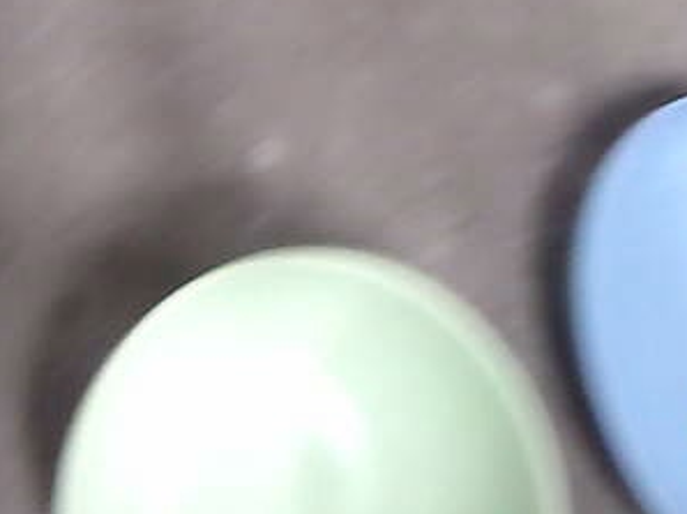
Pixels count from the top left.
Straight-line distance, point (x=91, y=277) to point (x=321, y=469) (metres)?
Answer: Estimated: 0.093 m.
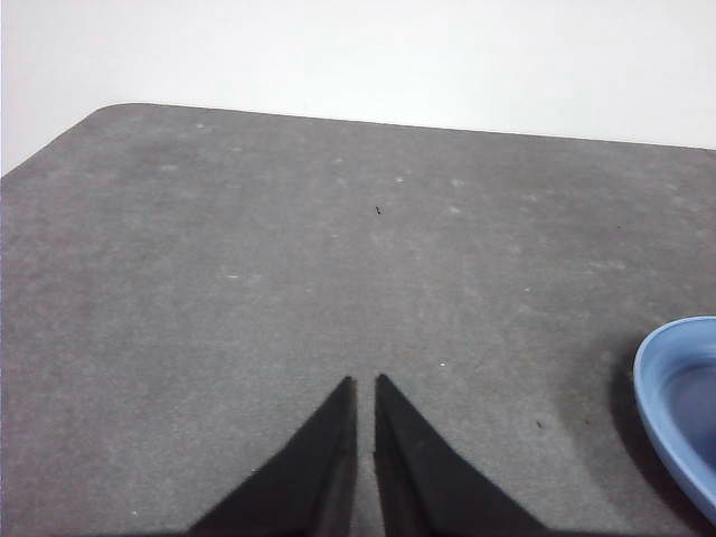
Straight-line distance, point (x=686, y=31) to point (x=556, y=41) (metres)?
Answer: Estimated: 0.174 m.
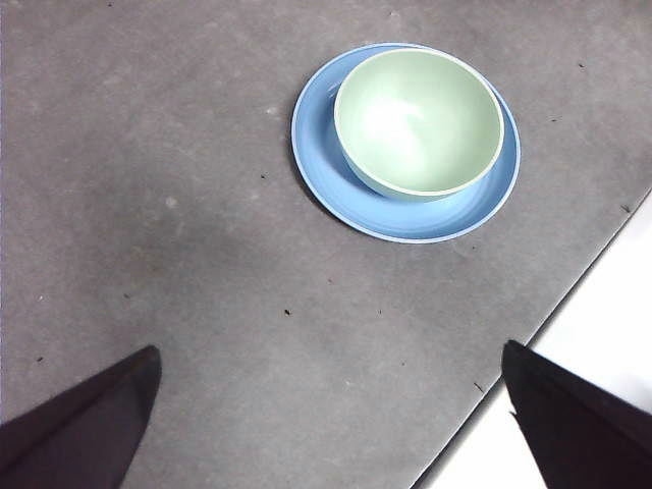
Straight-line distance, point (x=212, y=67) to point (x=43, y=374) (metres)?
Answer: Estimated: 0.299 m.
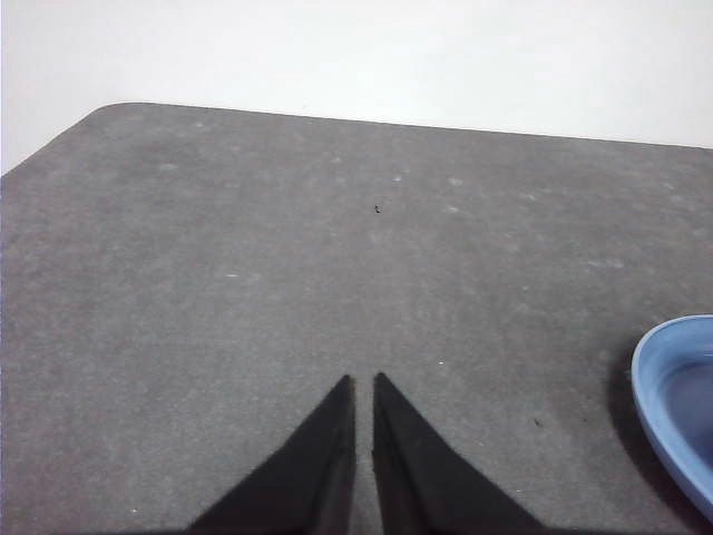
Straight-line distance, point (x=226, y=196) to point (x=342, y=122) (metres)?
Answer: Estimated: 0.287 m.
